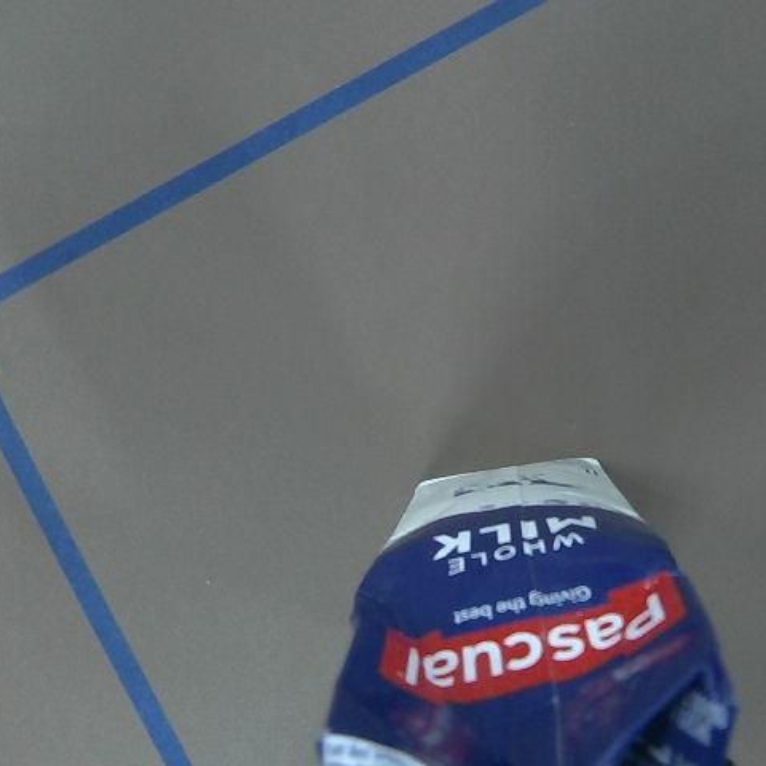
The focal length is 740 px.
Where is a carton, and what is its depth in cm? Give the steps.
Position in the image: (538, 640)
Opposite edges: (351, 612), (706, 612)
Span in the image = 706 − 351 = 355 px
Physical span ≈ 7.3 cm
Depth = focal length × physical span / span in the image = 740 × 7.3 / 355 = 15.2 cm
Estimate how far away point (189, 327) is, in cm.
30.0
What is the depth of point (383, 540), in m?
0.298
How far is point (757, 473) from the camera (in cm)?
29.1
